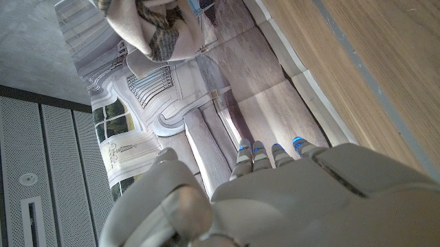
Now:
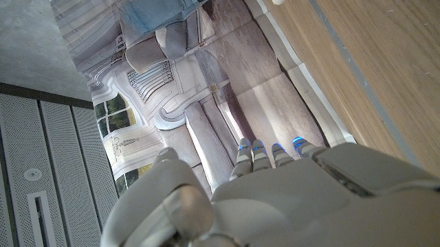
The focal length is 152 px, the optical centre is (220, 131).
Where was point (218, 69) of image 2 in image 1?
[219, 75]
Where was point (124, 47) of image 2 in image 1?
[125, 52]
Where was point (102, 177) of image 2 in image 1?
[98, 183]
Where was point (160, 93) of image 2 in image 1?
[159, 99]
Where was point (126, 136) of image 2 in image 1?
[124, 142]
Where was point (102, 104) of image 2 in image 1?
[100, 109]
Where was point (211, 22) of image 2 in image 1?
[213, 28]
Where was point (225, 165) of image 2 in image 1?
[224, 175]
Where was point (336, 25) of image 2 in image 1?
[346, 29]
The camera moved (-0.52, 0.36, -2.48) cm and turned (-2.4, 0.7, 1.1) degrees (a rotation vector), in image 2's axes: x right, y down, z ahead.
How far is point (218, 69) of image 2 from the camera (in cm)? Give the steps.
Same point in image 1: (219, 75)
Lens distortion: small, but non-square pixels can throw off triangulation
Depth by eye ≈ 53.3 cm
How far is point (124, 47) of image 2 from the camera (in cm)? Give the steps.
Same point in image 1: (125, 52)
Lens distortion: small, but non-square pixels can throw off triangulation
Depth by eye ≈ 71.0 cm
